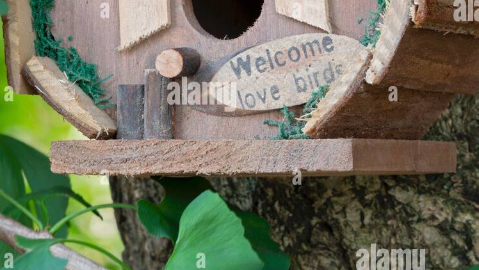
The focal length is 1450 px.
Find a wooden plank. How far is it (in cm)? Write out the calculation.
Location: (253, 158)
Edges: (50, 158), (452, 158)
Span in pixels = 452 − 50 = 402 px
Physical span ≈ 14.1 cm
Depth = focal length × physical span ÷ span in pixels = 1450 × 14.1 ÷ 402 = 50.9 cm
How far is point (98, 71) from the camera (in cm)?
56.4
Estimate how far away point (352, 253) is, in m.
0.599
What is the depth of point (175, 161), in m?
0.514
